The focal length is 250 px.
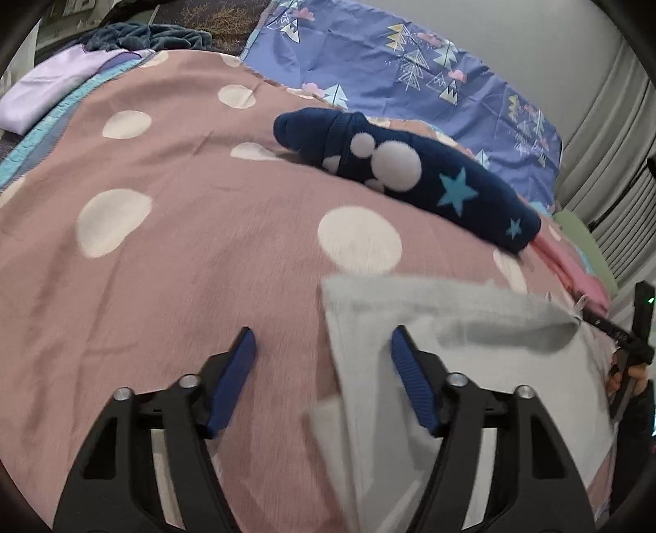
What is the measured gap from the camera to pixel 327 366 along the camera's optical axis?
0.376 ft

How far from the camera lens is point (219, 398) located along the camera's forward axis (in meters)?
0.072

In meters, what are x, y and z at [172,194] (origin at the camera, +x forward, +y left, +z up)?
(0.168, 0.120, 0.056)

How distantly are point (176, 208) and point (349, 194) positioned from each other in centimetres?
14.7

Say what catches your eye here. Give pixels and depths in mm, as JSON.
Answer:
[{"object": "light grey garment", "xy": [472, 369], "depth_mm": 129}, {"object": "pink dotted bedcover", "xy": [185, 254], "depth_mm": 136}]

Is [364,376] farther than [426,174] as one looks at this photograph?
No

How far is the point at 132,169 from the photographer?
0.557 feet

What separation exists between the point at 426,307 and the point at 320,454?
10.2 cm

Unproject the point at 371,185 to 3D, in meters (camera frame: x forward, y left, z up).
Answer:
(0.291, -0.057, 0.098)

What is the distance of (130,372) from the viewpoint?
87 millimetres

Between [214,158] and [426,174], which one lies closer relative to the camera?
[214,158]

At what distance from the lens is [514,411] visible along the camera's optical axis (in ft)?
0.180

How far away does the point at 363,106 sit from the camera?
25.72 inches

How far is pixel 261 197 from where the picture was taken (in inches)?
7.41

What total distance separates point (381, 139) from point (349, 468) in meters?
0.294

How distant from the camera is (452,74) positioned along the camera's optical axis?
624 mm

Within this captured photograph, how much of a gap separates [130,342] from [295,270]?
0.103m

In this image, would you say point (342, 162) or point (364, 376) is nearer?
point (364, 376)
